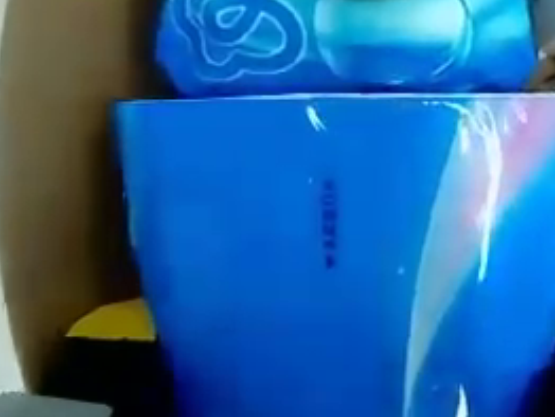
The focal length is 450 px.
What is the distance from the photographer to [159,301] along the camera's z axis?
3.46 inches

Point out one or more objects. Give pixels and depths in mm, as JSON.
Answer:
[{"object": "open shoe box", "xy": [66, 58], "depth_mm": 87}, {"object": "blue tissue pack", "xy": [352, 312], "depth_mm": 77}]

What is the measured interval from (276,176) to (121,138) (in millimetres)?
34

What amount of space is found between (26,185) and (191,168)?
0.115 ft

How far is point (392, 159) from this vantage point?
0.232 ft

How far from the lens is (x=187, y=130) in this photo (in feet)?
0.26

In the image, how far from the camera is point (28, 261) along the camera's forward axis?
0.08 meters

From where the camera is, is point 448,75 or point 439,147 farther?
point 448,75

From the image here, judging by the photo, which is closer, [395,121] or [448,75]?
[395,121]

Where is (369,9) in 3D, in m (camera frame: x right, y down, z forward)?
(0.020, -0.043, 0.088)

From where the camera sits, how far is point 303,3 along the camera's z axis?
3.61 inches

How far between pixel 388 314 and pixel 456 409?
0.03 meters

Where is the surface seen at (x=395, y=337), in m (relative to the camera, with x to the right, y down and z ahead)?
(0.020, 0.024, 0.076)

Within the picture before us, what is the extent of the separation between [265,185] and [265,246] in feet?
0.04

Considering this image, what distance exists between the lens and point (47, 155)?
8.5 cm

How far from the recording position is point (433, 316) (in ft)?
0.24

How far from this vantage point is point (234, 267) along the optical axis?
0.08m
